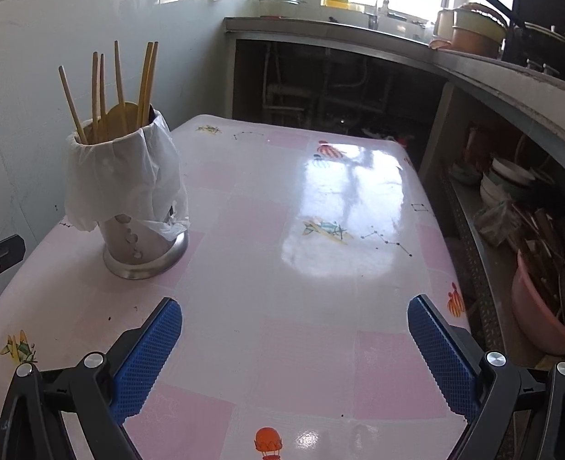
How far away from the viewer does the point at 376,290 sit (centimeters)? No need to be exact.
~31 cm
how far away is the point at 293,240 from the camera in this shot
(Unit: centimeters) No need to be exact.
~37 cm
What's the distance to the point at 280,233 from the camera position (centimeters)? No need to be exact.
~38 cm
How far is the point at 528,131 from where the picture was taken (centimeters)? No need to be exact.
~34 cm
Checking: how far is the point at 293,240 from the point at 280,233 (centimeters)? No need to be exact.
~2 cm
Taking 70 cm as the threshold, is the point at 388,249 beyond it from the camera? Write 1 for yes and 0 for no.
0
